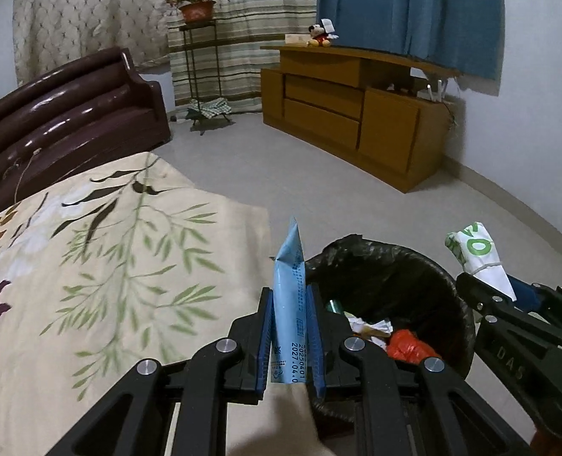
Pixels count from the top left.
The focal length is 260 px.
> I'd like the distance from the camera to the point at (73, 221). (in inches) Reply in plain English.
Roughly 9.7 inches.
> Using depth, how far is the point at (73, 221) from the point at (388, 239) in inches? Reply in plain English.
~41.9 inches
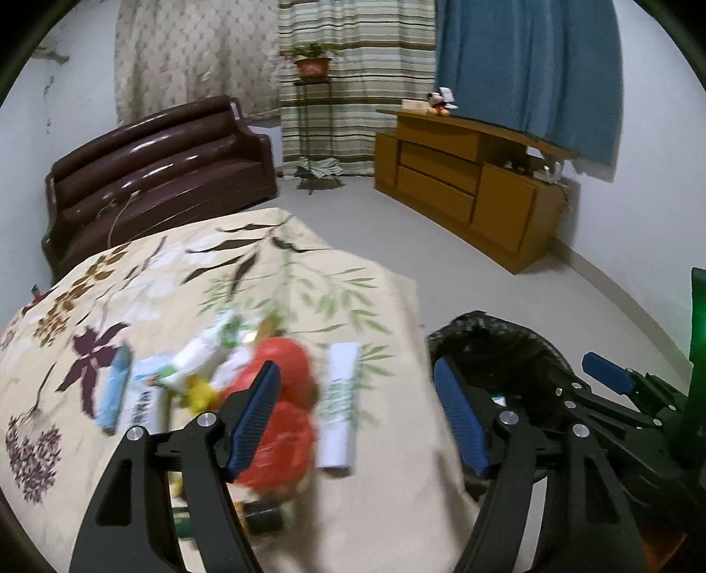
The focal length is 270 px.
> I'd like the distance from the camera to the point at (299, 353). (in inches) Reply in plain English.
Roughly 6.4 inches.
> Using depth, how far is the point at (479, 205) from the point at (319, 78) in inches? Reply in plain English.
~61.1 inches
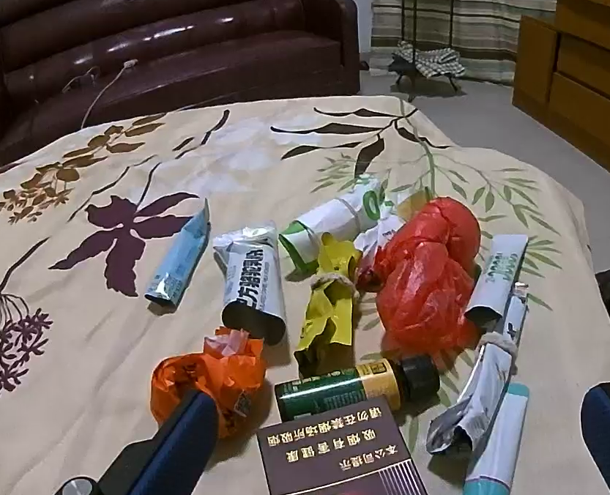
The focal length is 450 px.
> I'd like the distance from the camera to the point at (318, 199). (in inches) Reply in plain English.
Roughly 13.2 inches.
> Using depth, how far is the point at (579, 479) from the point at (221, 211) in inches? Reply in plain English.
~11.4 inches
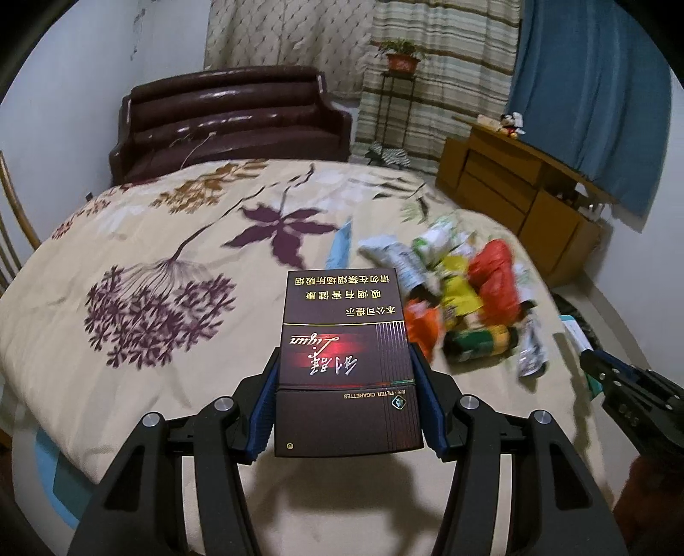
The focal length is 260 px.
> I'd like the distance from the camera to the point at (514, 430). (in inches) Reply in plain English.
Roughly 2.5 inches.
> Using depth, how far is the point at (262, 353) from the point at (201, 126) in inches? Reply in plain English.
~88.3 inches
